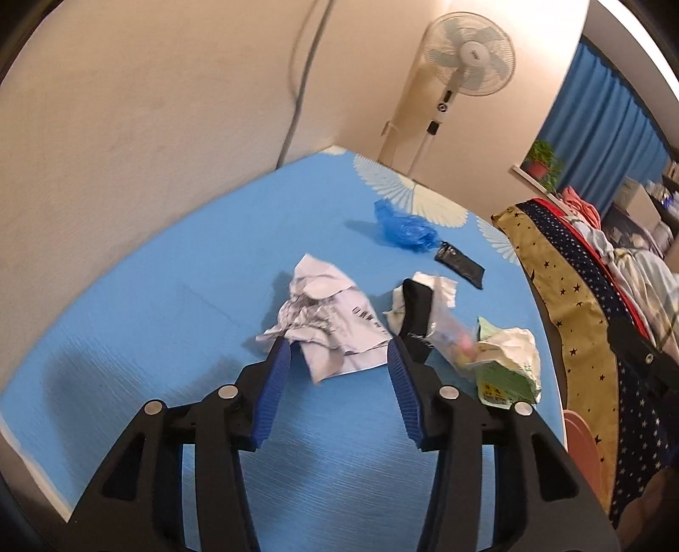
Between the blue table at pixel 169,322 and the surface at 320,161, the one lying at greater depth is the surface at 320,161.
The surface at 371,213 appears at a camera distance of 36 centimetres.
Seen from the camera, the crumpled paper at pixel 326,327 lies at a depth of 15 centimetres.
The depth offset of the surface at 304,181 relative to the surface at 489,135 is -80 centimetres.
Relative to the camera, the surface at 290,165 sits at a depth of 37 centimetres.
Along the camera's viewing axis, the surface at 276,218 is 27 centimetres out.
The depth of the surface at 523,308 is 33 centimetres.
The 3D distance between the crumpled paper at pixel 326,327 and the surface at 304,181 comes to 26 centimetres.
